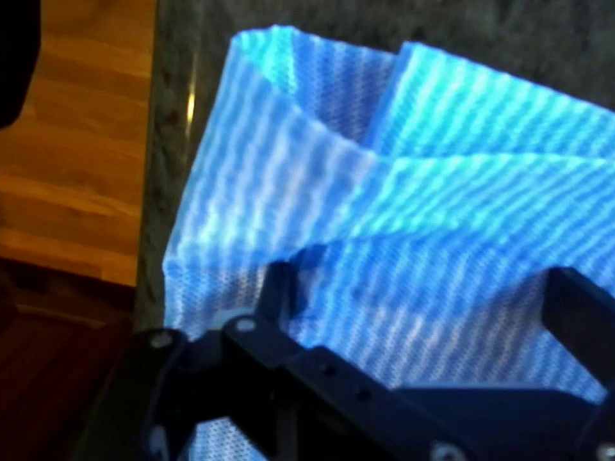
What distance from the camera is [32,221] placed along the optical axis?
4.095 ft

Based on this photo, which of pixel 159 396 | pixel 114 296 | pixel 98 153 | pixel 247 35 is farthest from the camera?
pixel 114 296

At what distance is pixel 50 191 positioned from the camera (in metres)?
1.204

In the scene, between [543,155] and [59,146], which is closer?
[543,155]

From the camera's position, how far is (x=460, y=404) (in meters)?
0.089

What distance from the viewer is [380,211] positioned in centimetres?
13.3

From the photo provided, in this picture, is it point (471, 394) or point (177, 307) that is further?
point (177, 307)

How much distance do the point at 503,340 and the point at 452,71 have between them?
0.091 meters

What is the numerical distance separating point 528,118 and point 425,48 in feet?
0.116

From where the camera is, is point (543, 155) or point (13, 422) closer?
point (543, 155)

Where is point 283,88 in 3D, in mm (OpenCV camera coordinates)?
(-7, -40, 132)

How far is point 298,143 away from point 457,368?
3.70 inches

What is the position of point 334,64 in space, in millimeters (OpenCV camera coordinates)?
(8, -46, 131)

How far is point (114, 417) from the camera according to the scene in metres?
0.086

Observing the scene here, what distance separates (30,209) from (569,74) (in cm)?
135.3

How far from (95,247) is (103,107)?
14.86 inches

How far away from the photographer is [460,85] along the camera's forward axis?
0.123 meters

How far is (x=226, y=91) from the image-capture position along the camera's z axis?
130mm

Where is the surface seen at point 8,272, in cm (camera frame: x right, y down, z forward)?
(-78.1, 11.0, 126.7)

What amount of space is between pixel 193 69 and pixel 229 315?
72mm

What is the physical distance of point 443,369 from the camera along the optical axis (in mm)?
158

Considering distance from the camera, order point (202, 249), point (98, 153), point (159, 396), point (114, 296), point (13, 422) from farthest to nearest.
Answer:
1. point (114, 296)
2. point (98, 153)
3. point (13, 422)
4. point (202, 249)
5. point (159, 396)

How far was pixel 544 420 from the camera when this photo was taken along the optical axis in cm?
8.4
